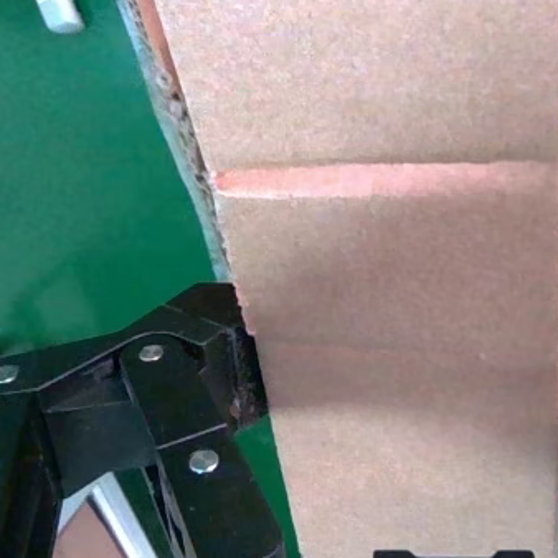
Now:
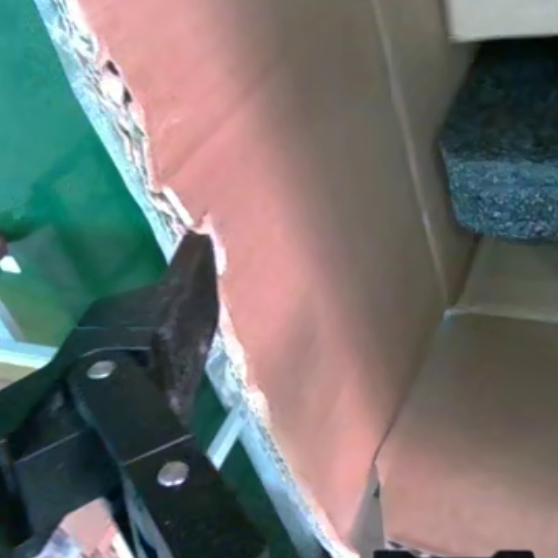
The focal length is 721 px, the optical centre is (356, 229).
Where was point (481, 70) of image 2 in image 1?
hidden
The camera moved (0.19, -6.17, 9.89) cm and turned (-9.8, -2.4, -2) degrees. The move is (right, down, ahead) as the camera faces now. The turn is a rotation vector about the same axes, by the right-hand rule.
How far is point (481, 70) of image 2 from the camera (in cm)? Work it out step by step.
Match in image 1: hidden, so can't triangulate
Depth ≈ 38.8 cm
